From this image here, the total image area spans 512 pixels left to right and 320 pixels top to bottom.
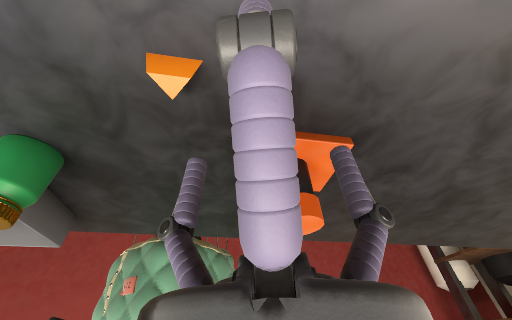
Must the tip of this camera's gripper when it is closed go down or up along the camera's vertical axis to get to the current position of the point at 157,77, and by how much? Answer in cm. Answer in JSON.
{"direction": "up", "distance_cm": 4.8}

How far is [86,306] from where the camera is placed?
1694 millimetres

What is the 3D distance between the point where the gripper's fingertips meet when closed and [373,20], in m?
0.138

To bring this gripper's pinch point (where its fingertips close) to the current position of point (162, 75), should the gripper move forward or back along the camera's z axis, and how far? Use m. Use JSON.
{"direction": "forward", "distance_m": 0.050}

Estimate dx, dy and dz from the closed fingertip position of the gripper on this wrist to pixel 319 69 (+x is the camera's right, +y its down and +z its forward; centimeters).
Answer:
(5.6, -6.6, 7.6)

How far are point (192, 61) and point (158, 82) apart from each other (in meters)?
0.036

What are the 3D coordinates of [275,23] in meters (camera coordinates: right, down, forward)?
(0.004, -0.027, 0.042)

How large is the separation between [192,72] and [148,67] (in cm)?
3.6

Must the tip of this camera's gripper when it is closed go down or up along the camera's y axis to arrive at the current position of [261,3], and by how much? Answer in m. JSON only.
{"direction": "up", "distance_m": 0.031}

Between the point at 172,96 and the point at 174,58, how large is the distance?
34 mm

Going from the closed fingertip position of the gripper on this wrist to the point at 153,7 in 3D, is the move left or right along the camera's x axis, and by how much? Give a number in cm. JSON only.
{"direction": "left", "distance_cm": 8.5}

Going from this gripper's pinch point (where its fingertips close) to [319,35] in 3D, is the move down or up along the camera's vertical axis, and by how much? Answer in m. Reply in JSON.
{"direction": "up", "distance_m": 0.085}

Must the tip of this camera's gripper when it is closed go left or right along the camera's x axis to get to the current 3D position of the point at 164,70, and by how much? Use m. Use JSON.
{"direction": "left", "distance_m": 0.083}

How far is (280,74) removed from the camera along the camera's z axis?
42mm

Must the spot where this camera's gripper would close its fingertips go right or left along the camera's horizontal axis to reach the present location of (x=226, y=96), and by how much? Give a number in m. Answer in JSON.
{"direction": "left", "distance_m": 0.036}

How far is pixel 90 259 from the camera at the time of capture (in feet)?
6.237

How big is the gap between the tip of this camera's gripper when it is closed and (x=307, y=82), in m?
0.113

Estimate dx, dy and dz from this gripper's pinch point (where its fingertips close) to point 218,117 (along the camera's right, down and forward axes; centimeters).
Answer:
(-4.9, -2.7, 11.7)

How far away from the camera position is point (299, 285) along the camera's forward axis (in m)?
0.039

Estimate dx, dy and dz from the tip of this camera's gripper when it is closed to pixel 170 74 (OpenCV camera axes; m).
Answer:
(-0.078, -0.051, 0.051)
